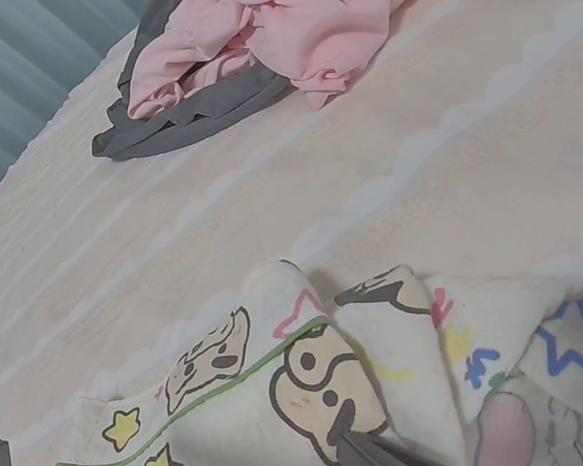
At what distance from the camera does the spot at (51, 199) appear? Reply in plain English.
43.8 cm from the camera.

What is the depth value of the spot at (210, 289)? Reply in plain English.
The camera is 17.9 cm from the spot at (210, 289).

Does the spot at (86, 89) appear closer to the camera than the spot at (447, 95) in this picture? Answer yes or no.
No.

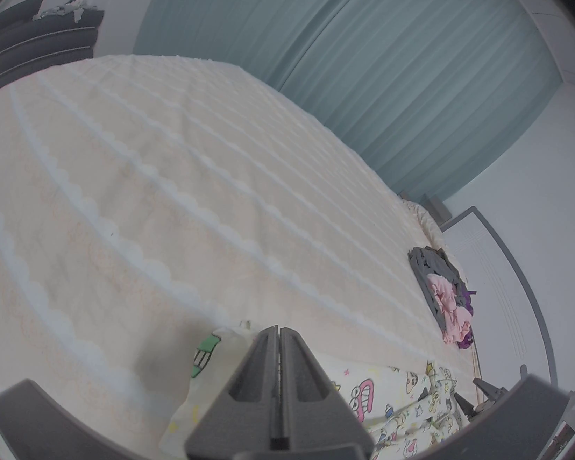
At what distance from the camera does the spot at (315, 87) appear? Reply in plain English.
111.1 cm from the camera.

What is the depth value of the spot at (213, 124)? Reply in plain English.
The camera is 29.1 cm from the spot at (213, 124).

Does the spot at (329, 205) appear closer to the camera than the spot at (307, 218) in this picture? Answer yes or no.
No.

